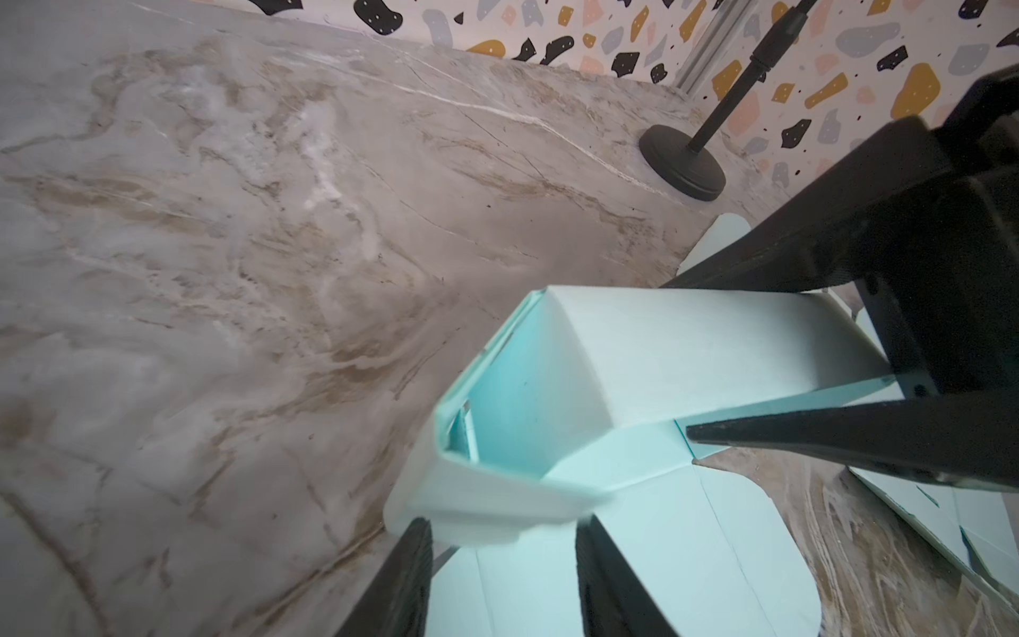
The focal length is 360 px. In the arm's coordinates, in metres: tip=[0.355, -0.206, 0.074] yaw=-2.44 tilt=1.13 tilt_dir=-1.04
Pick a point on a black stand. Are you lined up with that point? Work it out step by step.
Black stand: at (677, 155)
Where the gripper would land, going straight down: (445, 569)
Offset right in the image ≈ 0.233 m
Offset up in the image ≈ 0.382 m
Image right, in the arm's axes = (cos(yaw), sin(yaw)) = (cos(-2.44), sin(-2.44)) = (-0.764, -0.645)
Image up, in the arm's axes = (-sin(yaw), cos(yaw)) = (0.645, -0.764)
Move = offset right × image right + offset up × image up = 0.233 × (-0.764, -0.645) + 0.382 × (0.645, -0.764) = (0.068, -0.442) m
Goal = tip + move = (0.355, -0.206) + (0.068, -0.442) = (0.423, -0.648) m
Distance to move = √(0.068² + (-0.442)²) = 0.447 m
Lined up (within 0.02 m)? 0.447 ≥ 0.02, so no
